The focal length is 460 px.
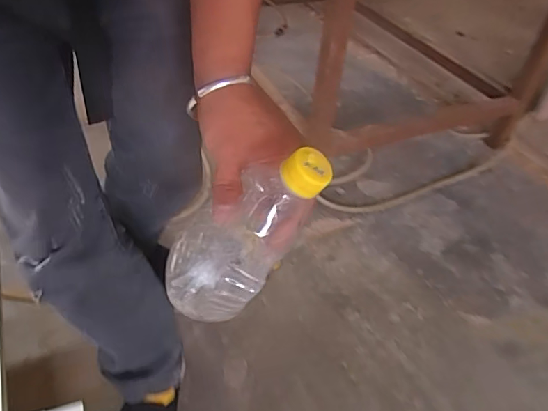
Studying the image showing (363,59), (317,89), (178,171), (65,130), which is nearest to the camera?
(65,130)

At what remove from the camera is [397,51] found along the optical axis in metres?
1.675

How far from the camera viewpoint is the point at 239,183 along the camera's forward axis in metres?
0.359

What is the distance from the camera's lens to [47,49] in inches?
18.42

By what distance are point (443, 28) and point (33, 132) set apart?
186.0 centimetres

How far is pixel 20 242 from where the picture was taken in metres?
0.510

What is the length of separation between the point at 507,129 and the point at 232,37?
117.5 cm

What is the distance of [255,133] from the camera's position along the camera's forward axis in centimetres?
35.8

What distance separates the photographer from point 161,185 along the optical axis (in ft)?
2.051

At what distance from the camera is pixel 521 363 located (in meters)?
0.864

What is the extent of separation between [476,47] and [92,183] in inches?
67.33

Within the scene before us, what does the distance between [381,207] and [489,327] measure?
0.363 metres

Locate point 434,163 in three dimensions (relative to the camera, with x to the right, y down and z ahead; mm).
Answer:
(458, -120, 1320)

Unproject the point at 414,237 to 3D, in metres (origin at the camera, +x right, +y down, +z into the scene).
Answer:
(0.329, 0.074, 1.083)

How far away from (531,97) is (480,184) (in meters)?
0.293

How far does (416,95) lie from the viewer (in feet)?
5.094

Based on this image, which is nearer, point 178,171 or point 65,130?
point 65,130

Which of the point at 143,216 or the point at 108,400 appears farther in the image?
the point at 108,400

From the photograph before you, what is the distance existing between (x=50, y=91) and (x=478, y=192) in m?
1.097

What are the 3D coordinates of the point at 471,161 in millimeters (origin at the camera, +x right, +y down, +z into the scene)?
(555, -124, 1303)

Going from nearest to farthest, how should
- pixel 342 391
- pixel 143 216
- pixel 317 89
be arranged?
pixel 143 216, pixel 342 391, pixel 317 89

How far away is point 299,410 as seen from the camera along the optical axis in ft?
2.559

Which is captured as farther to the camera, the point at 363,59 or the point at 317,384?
the point at 363,59
